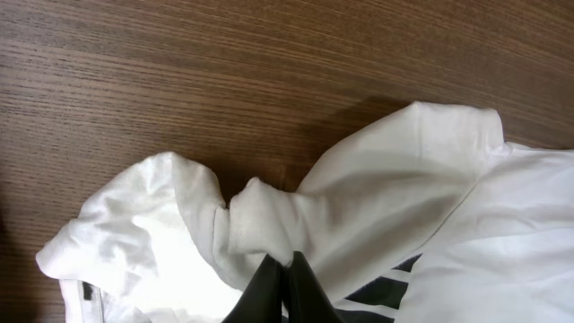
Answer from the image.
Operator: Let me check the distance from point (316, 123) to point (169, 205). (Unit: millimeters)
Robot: 96 mm
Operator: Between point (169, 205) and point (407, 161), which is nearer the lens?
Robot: point (169, 205)
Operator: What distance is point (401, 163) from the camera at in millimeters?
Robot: 180 mm
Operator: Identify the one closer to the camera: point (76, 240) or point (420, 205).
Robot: point (76, 240)
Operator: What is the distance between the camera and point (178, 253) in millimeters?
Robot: 156 mm
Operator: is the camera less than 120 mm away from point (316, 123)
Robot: no
